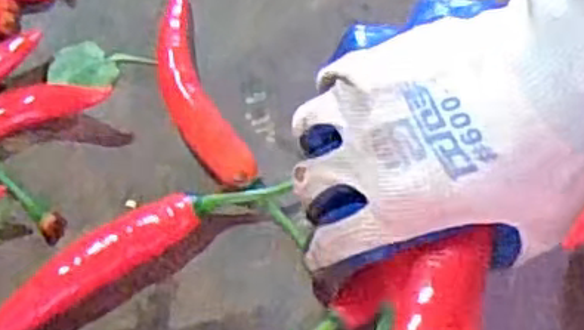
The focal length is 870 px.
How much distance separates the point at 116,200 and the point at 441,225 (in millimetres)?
158

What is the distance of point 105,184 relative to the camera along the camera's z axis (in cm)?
39.7

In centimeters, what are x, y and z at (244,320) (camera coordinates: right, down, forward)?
(-2.0, 6.7, 37.6)

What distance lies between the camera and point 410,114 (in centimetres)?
30.8

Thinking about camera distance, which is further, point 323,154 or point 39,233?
point 39,233

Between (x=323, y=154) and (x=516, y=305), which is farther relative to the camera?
(x=516, y=305)

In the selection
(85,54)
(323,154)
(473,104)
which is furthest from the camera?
(85,54)

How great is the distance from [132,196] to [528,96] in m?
0.19

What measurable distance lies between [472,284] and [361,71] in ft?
0.29

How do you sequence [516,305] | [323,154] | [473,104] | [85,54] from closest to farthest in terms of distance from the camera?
[473,104] < [323,154] < [516,305] < [85,54]

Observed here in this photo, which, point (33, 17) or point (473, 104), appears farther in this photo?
point (33, 17)

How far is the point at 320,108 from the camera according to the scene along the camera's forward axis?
33.7cm

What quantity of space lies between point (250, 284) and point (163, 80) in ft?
0.34

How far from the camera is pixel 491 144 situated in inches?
11.72

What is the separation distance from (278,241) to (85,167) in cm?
9.6

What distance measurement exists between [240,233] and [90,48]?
0.12 metres

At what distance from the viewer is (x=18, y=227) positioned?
0.39 meters

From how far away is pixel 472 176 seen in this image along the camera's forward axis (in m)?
0.30

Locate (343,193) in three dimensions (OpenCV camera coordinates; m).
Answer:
(0.019, 0.010, 0.327)

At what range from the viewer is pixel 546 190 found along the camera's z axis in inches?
12.09

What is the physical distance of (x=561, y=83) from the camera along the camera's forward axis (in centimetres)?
29.0

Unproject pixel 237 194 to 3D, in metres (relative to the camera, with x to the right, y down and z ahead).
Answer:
(-0.024, 0.013, 0.381)

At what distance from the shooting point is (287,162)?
40.0cm
